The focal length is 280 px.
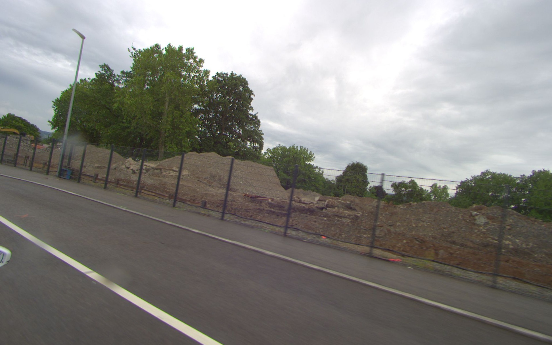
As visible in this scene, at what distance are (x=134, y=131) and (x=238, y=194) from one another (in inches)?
1267

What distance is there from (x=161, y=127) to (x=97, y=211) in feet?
132

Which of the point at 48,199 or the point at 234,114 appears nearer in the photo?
the point at 48,199

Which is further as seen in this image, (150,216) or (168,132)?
(168,132)

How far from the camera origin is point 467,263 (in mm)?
11574

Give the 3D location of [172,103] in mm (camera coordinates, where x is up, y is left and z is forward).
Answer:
(12009, 17051, 46118)

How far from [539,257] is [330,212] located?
11.6 m

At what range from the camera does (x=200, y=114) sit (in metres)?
65.2

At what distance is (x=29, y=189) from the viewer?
10.3m

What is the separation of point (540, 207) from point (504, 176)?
14.0m

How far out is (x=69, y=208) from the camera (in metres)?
7.82

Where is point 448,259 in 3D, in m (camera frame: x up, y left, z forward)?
(-3.20, -7.20, 11.96)

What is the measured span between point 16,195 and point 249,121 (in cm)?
4581

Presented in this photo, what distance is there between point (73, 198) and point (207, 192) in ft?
61.8

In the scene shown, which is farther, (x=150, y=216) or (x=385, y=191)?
(x=150, y=216)

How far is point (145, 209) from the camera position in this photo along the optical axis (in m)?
9.54

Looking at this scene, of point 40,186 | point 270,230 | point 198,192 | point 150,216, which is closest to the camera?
point 150,216

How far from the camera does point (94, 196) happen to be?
422 inches

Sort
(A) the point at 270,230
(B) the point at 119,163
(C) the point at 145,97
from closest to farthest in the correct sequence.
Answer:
(A) the point at 270,230 < (B) the point at 119,163 < (C) the point at 145,97

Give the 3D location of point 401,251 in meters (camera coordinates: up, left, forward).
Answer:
(-3.16, -5.69, 13.01)

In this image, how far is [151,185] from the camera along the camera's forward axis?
24.6 meters

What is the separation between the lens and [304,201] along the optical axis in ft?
73.6

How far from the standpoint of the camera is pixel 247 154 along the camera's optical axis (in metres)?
53.9
